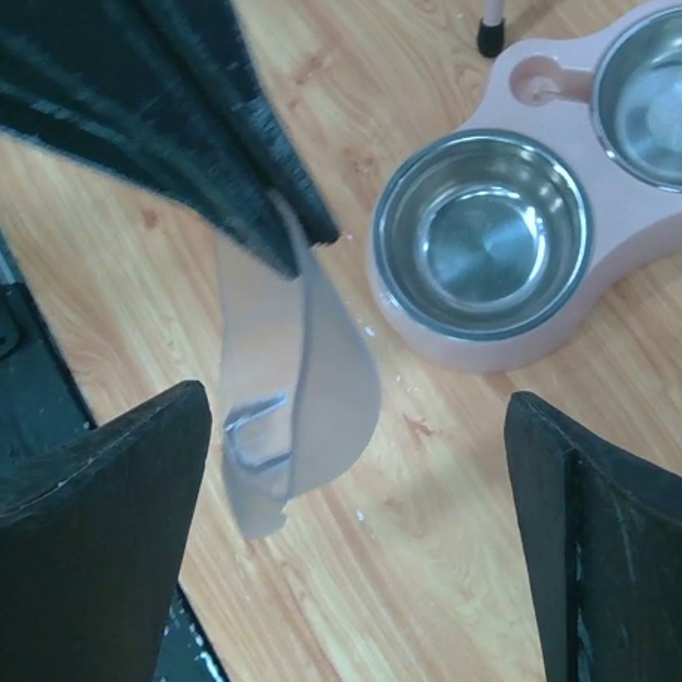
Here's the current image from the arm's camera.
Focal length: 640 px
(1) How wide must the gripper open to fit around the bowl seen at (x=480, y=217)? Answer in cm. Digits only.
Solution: 13.1
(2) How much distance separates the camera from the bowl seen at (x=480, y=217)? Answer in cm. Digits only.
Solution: 43.1
